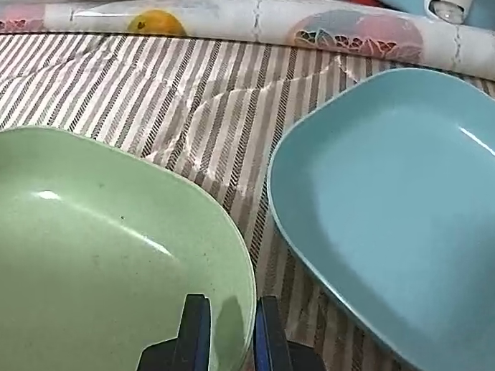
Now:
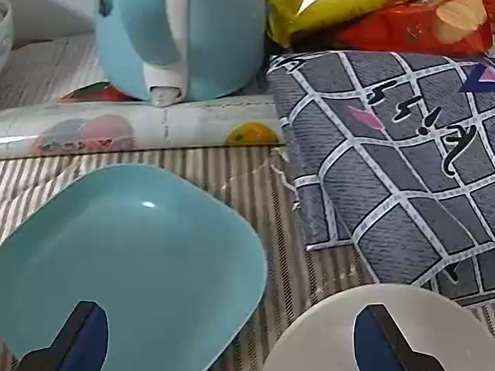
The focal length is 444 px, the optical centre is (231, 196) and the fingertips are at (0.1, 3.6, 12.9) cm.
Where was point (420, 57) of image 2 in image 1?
out of view
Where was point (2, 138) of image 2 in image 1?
[247, 15]
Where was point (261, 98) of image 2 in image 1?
out of view
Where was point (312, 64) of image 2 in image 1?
out of view
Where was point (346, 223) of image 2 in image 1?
out of view
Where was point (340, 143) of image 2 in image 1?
out of view
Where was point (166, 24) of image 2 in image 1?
out of view
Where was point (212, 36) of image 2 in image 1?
out of view
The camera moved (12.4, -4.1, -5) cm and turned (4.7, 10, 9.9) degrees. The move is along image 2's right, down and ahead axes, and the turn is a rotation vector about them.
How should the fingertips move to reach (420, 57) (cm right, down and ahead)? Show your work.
In image 1: out of view, so can't triangulate
Depth by eye ≈ 28.6 cm
Right of the camera ≈ 13.6 cm
Down from the camera ≈ -10.0 cm
From the fingertips = (right, down, depth) - fingertips = (13.6, -10.0, 28.6) - (0.1, 3.6, 12.9) = (13.5, -13.6, 15.7) cm
Would the fingertips close on that exact spot? no
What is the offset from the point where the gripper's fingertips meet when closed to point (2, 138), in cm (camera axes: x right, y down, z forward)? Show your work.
In image 1: (247, 15)
Lens distortion: too large to triangulate
Depth by eye ≈ 30.5 cm
Right of the camera ≈ -17.5 cm
Down from the camera ≈ -4.4 cm
From the fingertips = (right, down, depth) - fingertips = (-17.5, -4.4, 30.5) - (0.1, 3.6, 12.9) = (-17.6, -8.0, 17.6) cm
Would the fingertips close on that exact spot? no
